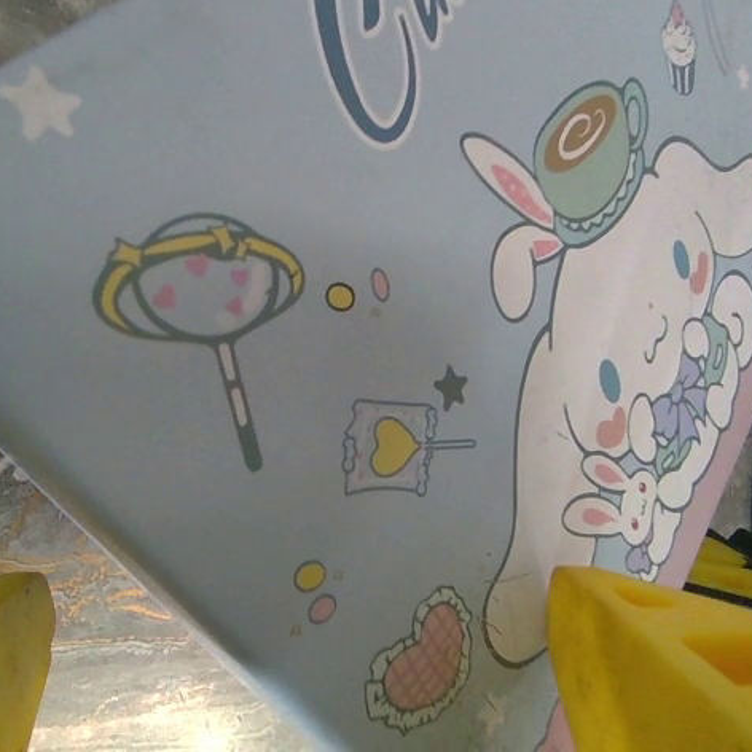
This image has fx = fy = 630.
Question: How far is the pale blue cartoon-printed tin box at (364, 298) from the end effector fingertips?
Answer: 0.049 metres

